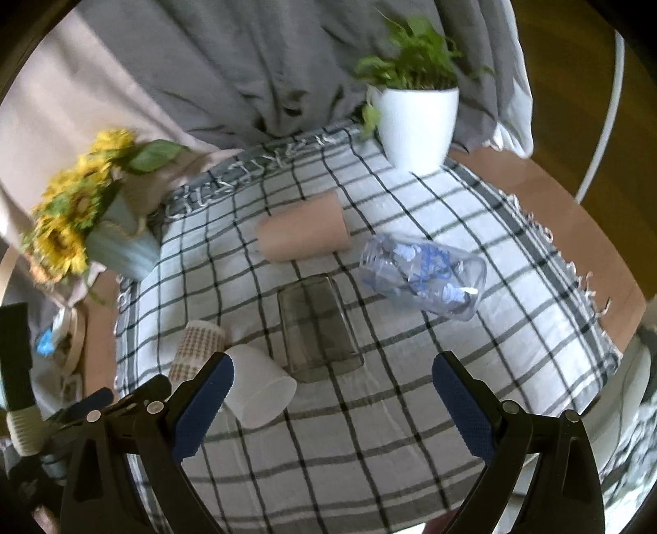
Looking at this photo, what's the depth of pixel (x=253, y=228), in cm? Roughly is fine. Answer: 39 cm
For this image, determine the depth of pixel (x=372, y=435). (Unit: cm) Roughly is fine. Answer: 21 cm
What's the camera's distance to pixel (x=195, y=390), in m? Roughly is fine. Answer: 0.08 m
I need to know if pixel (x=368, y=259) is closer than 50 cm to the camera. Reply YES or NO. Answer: YES
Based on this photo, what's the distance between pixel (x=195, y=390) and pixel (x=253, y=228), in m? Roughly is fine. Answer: 0.34 m
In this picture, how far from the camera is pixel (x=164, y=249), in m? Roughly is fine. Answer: 0.42 m
